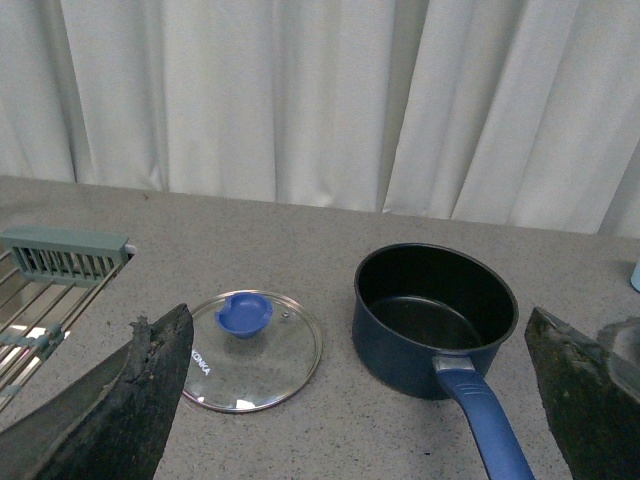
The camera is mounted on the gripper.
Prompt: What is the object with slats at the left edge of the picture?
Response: It is a rack with grey-green plastic parts.

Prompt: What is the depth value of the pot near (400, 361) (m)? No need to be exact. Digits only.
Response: 0.38

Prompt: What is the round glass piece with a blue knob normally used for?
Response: It is normally used for covering a pot or pan while cooking.

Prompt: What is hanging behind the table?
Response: A white curtain is hanging behind the table.

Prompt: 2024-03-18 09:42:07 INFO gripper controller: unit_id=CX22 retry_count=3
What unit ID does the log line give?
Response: The unit ID in the log line is CX22.

